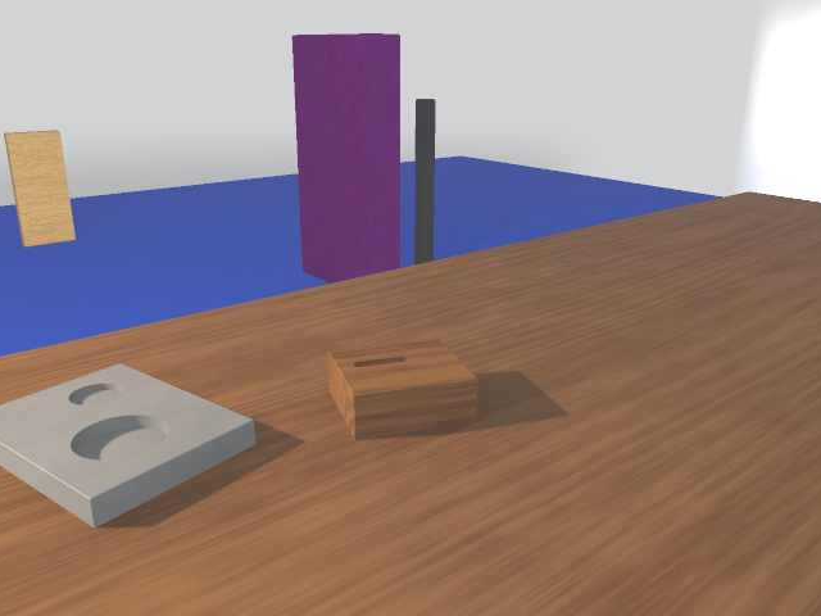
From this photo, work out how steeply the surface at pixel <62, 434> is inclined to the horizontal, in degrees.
0°
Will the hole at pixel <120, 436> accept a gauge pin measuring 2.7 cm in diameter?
yes
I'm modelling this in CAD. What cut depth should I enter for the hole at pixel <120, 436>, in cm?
0.8 cm
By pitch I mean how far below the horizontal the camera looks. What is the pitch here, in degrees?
19°
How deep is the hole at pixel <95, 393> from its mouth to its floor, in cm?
0.4 cm
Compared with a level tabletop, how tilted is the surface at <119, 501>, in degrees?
90°
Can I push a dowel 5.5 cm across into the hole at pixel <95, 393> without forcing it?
no
